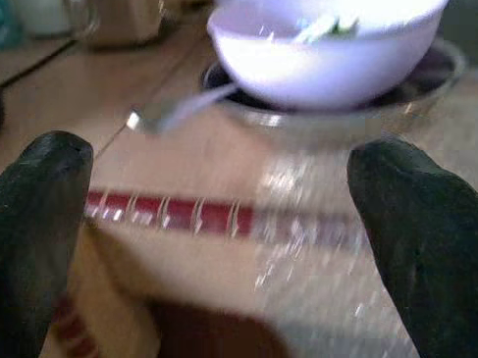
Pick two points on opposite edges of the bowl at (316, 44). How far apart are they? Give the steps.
Physical size ≈ 12.3 cm
Opposite edges: (218, 53), (434, 35)
Size in the image = sqrt((434 - 218)^2 + (53 - 35)^2) = 217 px
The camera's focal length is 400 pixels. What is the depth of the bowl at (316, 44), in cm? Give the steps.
Distance = focal length * physical size / size in the image = 400 * 12.3 / 217 = 22.7 cm
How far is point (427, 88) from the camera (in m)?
0.23
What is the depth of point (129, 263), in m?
0.25
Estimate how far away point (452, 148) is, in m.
0.22
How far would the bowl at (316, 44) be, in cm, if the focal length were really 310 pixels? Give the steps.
Distance = focal length * physical size / size in the image = 310 * 12.3 / 217 = 17.6 cm
